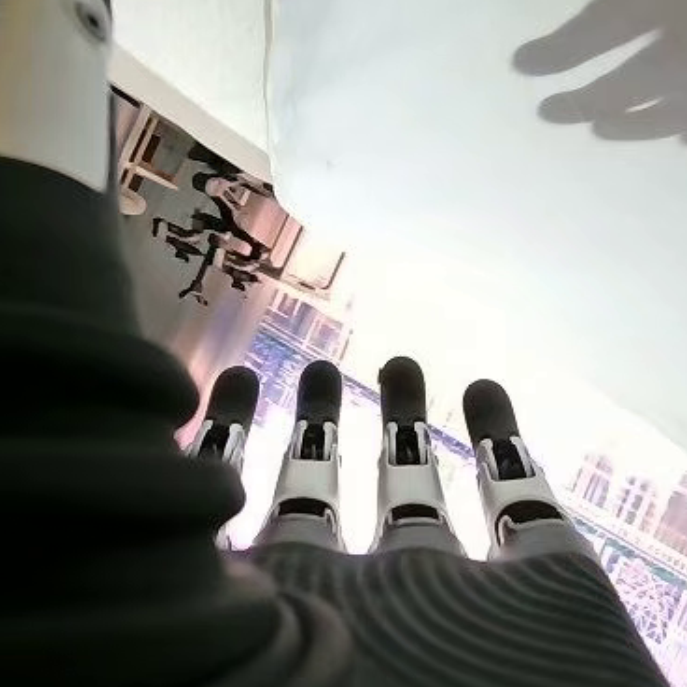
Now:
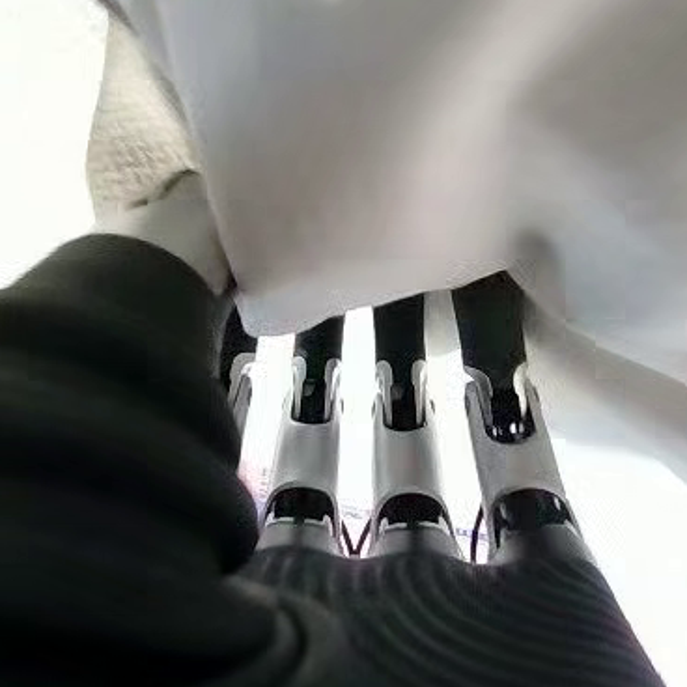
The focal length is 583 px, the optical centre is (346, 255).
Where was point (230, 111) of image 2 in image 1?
out of view
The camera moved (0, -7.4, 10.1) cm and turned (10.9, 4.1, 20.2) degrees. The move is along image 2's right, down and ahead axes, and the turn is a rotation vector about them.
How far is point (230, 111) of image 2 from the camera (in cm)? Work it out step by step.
In image 1: out of view, so can't triangulate
Depth ≈ 9.1 cm
